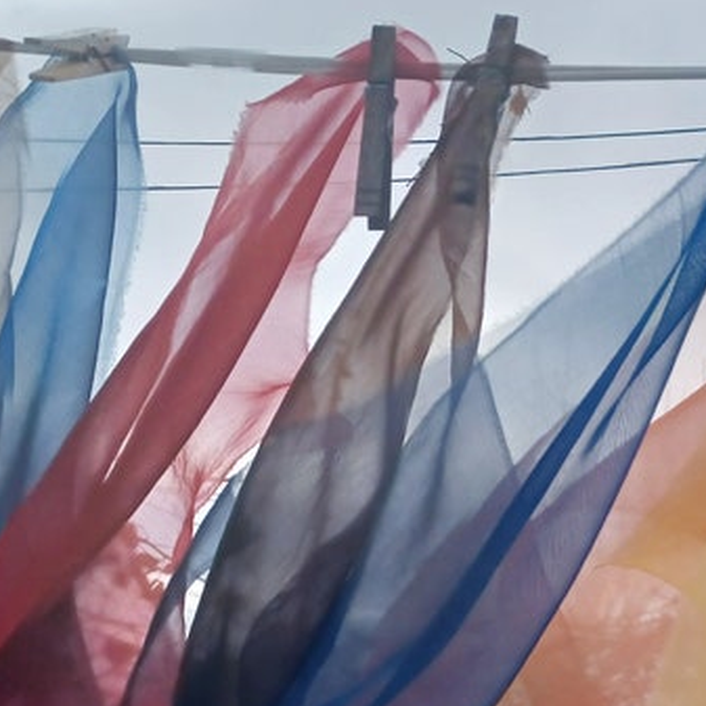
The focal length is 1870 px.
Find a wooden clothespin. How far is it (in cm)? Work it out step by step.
Location: (378, 135)
Opposite edges: (373, 231), (382, 26)
Size in the image = sqrt((382 - 373)^2 + (231 - 26)^2) = 205 px
Actual size: about 7.6 cm
Distance from the camera = focal length * actual size / size in the image = 1870 * 7.6 / 205 = 69.3 cm
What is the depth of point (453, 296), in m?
0.642
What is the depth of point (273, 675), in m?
0.607
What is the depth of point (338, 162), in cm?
70.2
